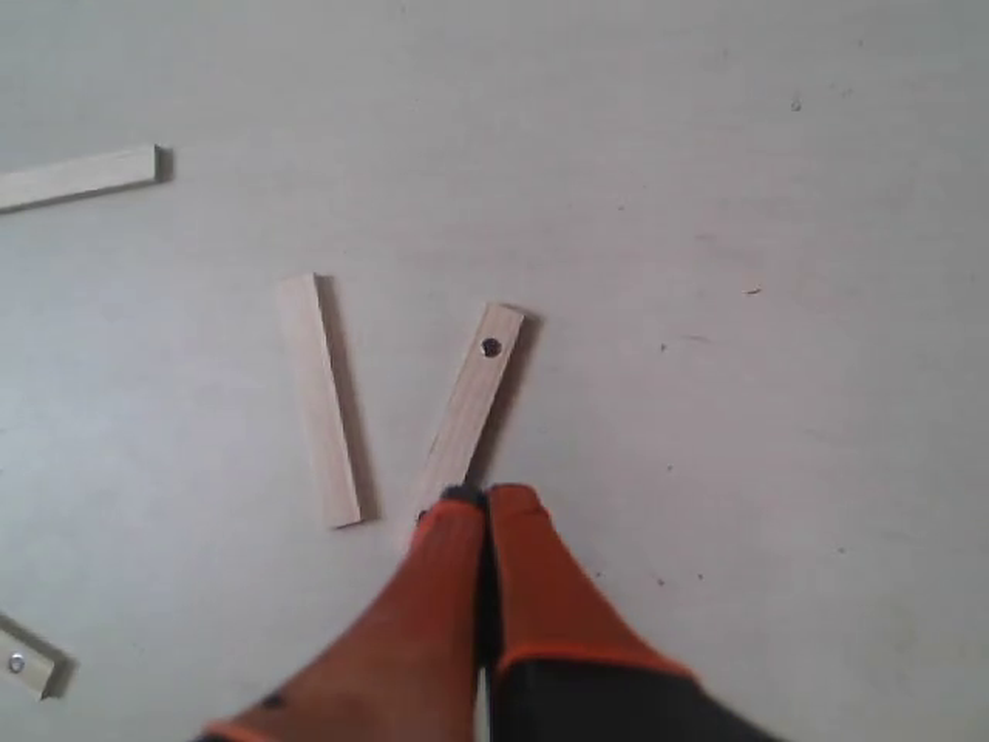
Left or right of the claw is the plain stick at column 320, row 396? Answer: left
Is the gap between the fingertips and the holed stick at column 472, row 405 smaller than 40 cm? Write 1 for yes and 0 for no. Answer: 1
The plain stick at column 320, row 396: how far in front of the fingers, along the direction the hand points in centimeters? Number only. Answer: 20.0
